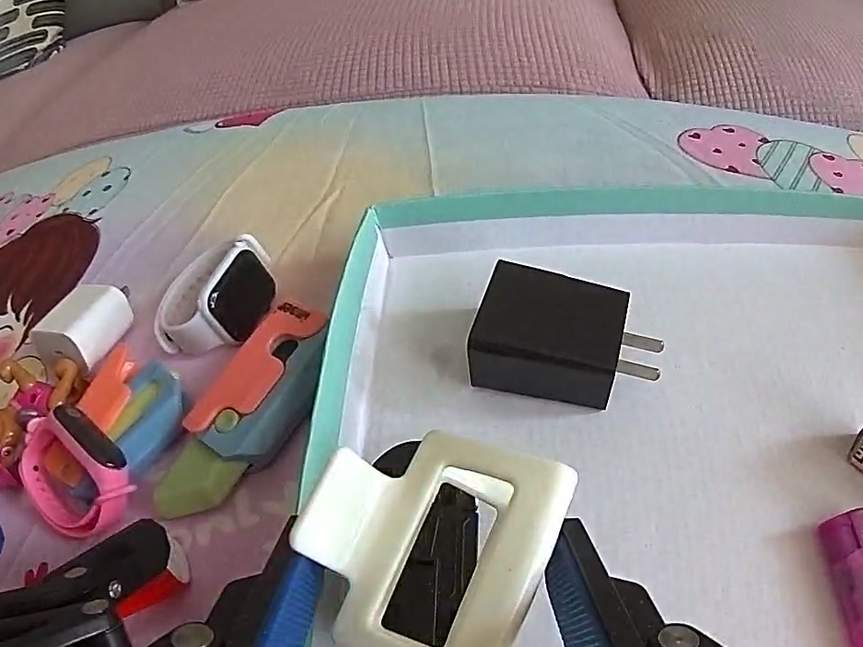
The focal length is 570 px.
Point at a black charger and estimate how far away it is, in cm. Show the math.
Pixel: (548, 336)
Endpoints: (556, 399), (578, 279)
Apparent span = √((578 - 556)² + (399 - 279)²) = 122 px
True span ≈ 4.4 cm
Distance from the camera = focal length · true span / apparent span = 570 · 4.4 / 122 = 20.6 cm
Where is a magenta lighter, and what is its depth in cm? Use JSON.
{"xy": [850, 544], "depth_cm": 14.2}
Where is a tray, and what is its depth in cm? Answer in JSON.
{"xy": [798, 311], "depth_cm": 20.6}
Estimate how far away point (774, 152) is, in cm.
27.1
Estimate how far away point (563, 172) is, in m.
0.280
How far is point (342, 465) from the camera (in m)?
0.111
